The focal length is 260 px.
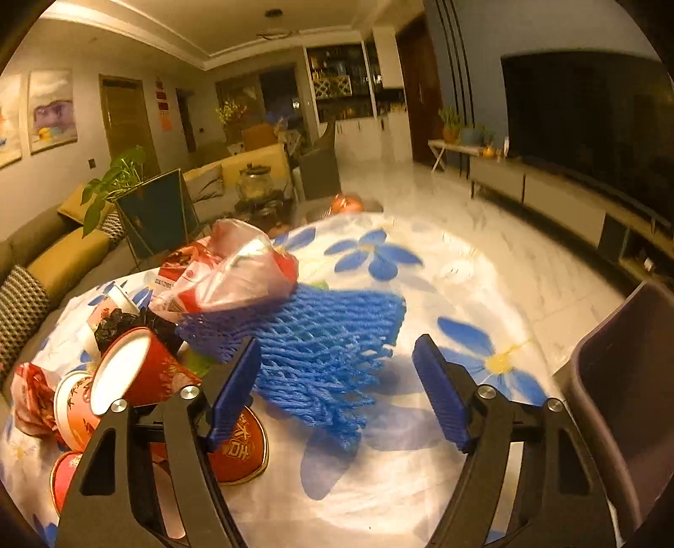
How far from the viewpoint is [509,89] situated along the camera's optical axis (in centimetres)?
124.8

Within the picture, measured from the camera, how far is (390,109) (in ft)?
12.077

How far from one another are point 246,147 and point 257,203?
2.322m

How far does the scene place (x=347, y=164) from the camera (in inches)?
162.59

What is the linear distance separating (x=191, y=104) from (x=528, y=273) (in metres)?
5.721

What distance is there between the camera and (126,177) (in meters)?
0.419

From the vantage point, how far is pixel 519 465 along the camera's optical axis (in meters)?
0.077

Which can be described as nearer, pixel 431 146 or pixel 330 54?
pixel 431 146

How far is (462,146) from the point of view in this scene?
6.603ft

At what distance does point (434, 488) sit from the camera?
0.083 meters

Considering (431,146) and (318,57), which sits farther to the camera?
(318,57)

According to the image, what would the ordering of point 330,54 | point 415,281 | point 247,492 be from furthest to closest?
point 330,54
point 415,281
point 247,492

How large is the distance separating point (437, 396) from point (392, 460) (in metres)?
0.047

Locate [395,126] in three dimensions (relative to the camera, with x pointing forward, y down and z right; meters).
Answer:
(3.716, -2.484, 0.977)

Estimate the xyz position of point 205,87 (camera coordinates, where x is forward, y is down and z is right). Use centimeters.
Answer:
(355.7, -366.8, -251.8)

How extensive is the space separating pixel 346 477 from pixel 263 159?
6.748ft

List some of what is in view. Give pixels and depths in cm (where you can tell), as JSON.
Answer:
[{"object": "blue foam net", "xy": [320, 337]}, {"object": "worktop", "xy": [426, 236], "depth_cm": 29.8}, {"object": "red cups", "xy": [139, 375], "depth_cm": 7.5}, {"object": "clear bag", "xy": [236, 278]}, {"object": "dark bin", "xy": [624, 405]}]

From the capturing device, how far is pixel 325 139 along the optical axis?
333.2 cm
